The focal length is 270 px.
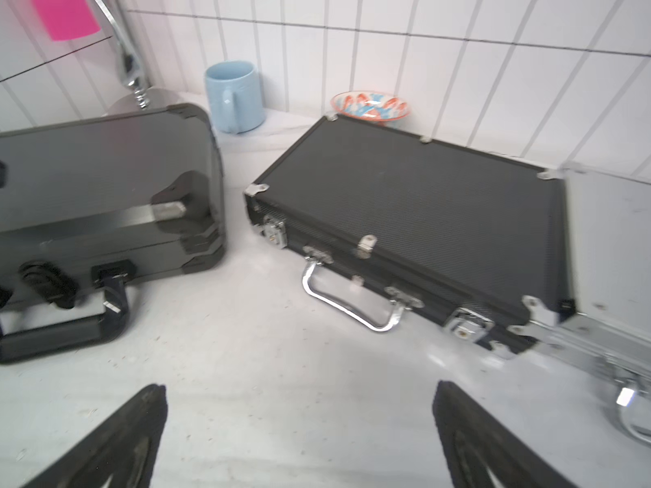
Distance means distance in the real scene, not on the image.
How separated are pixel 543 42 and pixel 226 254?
48.8cm

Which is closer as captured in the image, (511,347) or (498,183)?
(511,347)

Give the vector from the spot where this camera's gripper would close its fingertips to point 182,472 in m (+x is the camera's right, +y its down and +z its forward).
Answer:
(-0.103, 0.115, 0.108)

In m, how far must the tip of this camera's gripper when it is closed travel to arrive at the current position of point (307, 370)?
0.173

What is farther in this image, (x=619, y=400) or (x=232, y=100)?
(x=232, y=100)

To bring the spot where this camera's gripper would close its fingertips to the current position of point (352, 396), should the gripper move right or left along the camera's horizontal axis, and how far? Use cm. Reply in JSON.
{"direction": "right", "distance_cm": 3.1}

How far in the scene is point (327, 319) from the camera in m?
0.290

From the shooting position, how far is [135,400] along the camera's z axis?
3.02 inches

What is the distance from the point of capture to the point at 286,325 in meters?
0.283

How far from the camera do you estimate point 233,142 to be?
52.0 cm

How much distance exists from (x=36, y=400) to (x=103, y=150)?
25.0 centimetres

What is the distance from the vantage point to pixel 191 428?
0.221 metres

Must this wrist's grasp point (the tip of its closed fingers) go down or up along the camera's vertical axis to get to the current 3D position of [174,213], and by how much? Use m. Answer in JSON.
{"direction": "up", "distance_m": 0.078}

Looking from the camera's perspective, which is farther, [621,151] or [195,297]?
[621,151]

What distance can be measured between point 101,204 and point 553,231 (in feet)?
1.466

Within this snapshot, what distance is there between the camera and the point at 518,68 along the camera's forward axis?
408 mm

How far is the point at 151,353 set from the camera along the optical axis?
10.12 inches

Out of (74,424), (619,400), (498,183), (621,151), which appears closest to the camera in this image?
(74,424)

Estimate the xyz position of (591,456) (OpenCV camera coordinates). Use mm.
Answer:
(203, 153, 232)

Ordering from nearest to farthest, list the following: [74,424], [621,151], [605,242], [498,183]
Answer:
[74,424], [605,242], [498,183], [621,151]

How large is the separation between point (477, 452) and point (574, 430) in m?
0.242

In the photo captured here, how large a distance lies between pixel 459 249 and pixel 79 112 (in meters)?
0.797

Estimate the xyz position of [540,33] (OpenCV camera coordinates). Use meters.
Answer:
(0.276, -0.254, 0.381)

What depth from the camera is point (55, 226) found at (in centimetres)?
23.1

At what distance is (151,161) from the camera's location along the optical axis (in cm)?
29.5

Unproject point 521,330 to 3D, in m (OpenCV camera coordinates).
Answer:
(0.157, 0.065, 0.238)

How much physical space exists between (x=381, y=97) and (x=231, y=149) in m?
0.283
